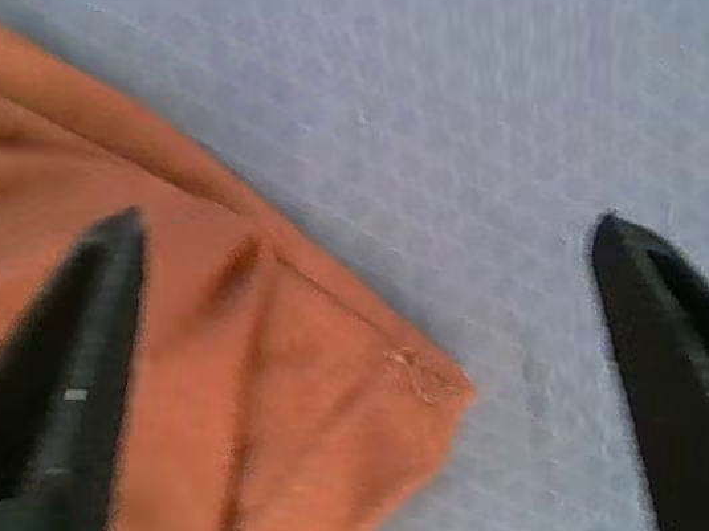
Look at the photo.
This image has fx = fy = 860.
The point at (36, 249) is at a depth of 165 millimeters.
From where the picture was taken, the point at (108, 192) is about 175 millimeters away.
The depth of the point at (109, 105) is 179 millimeters.
